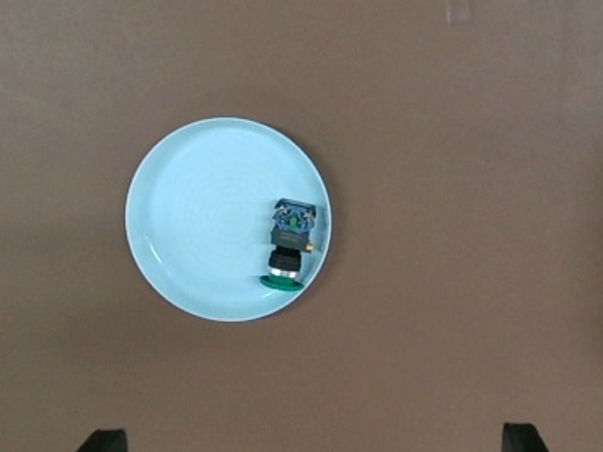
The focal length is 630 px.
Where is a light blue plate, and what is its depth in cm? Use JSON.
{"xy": [207, 186], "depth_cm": 57.4}
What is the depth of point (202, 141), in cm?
56.7
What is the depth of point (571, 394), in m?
0.600
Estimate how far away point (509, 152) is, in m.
0.571
